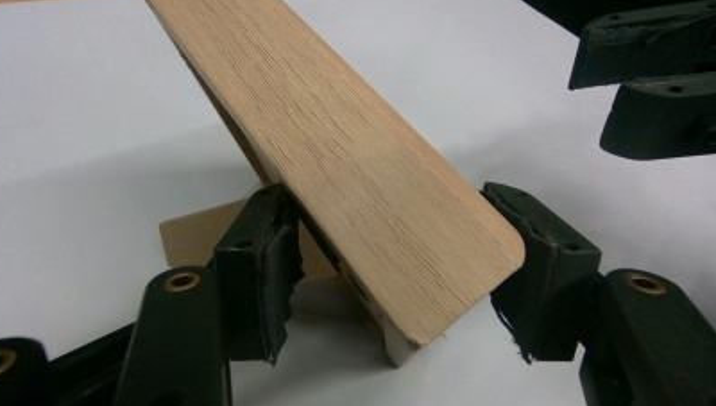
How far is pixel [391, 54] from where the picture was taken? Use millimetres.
About 327 mm
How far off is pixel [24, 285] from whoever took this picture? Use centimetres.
About 15.2 cm
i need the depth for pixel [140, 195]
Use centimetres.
About 18.8 cm
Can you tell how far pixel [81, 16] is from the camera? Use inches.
About 10.1 in
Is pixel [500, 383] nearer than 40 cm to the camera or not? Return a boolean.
True
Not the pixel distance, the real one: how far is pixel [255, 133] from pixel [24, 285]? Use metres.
About 0.147 m
